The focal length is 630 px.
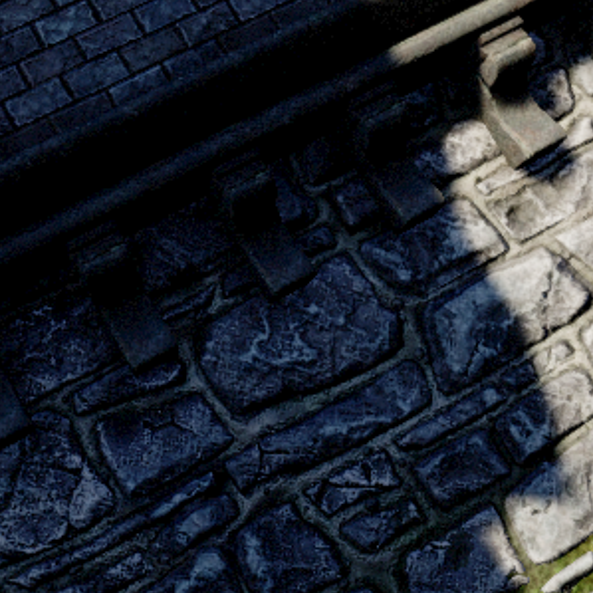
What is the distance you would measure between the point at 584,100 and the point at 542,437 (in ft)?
8.07

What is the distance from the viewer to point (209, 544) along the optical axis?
3.68m

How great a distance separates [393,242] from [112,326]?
198cm

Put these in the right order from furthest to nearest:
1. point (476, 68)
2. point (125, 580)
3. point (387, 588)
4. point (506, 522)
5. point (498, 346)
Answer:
1. point (476, 68)
2. point (498, 346)
3. point (506, 522)
4. point (387, 588)
5. point (125, 580)

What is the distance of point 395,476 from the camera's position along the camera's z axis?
4089mm

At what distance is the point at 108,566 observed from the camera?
3.50 meters

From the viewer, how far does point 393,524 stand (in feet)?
13.1

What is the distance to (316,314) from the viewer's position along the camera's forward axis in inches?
168

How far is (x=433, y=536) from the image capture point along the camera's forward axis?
4.04 m

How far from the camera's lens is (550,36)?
5.30 m

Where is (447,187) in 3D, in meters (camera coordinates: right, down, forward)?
(0.98, -0.69, 4.76)

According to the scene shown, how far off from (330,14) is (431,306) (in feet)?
6.26

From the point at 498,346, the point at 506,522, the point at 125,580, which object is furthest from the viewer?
the point at 498,346

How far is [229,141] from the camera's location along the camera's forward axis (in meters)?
3.99

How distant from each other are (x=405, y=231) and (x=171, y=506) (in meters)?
2.41

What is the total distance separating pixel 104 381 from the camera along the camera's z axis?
3811 millimetres

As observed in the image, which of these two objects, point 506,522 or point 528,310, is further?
point 528,310

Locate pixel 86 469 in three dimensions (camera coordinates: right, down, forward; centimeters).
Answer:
(-129, 106, 363)

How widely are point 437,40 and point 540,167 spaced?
46.2 inches

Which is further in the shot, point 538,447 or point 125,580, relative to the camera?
point 538,447

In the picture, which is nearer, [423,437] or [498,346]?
[423,437]

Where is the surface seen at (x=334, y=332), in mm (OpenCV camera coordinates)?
(221, 265, 4270)

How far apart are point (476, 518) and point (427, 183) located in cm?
220
